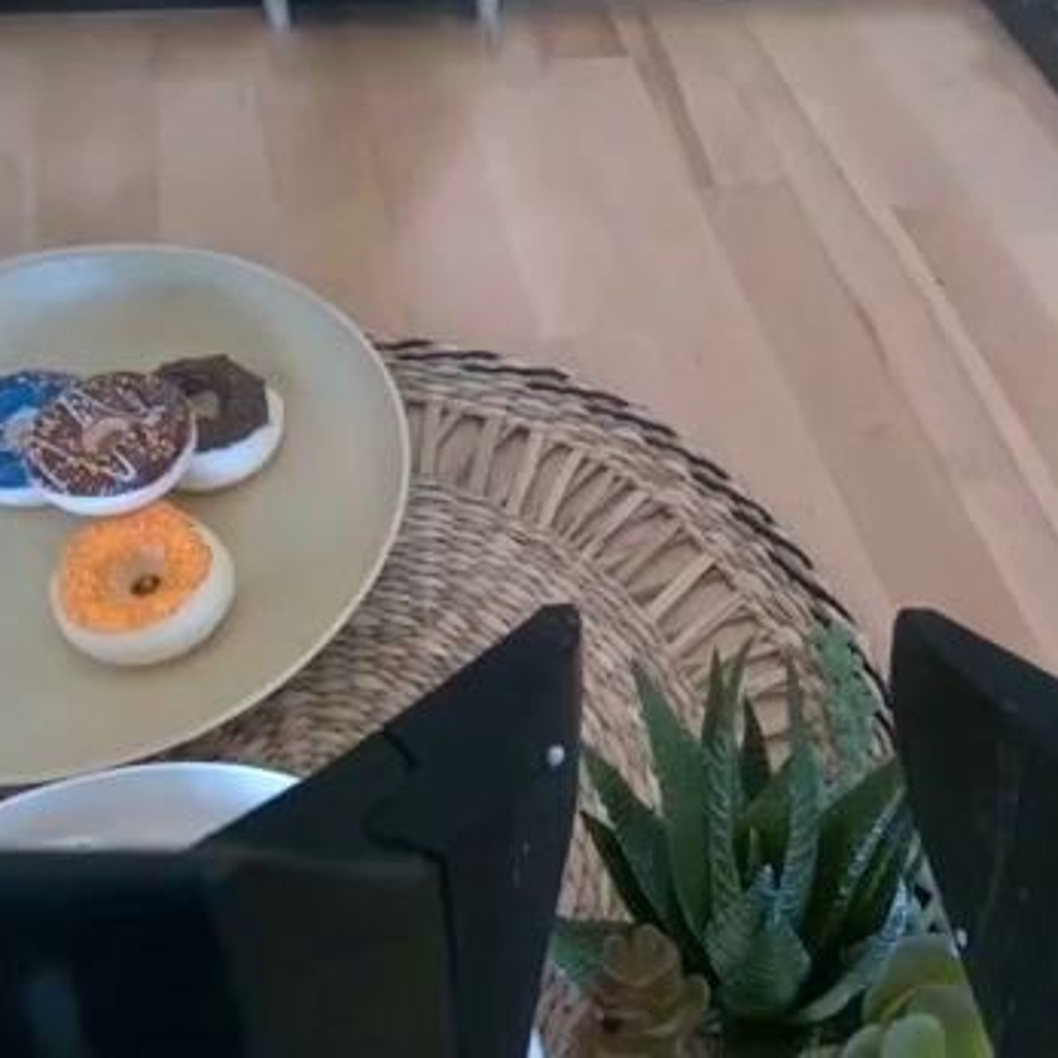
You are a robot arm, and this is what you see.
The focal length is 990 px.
Q: How wide do my fingers need to spread to hold the chocolate donut at (114, 437)? Tell me briefly.
A: The estimated width of the chocolate donut at (114, 437) is 1.9 inches.
Q: I'd like the distance from the camera to the chocolate donut at (114, 437). Tell me briefly.
A: The chocolate donut at (114, 437) appears at a camera distance of 11.8 inches.
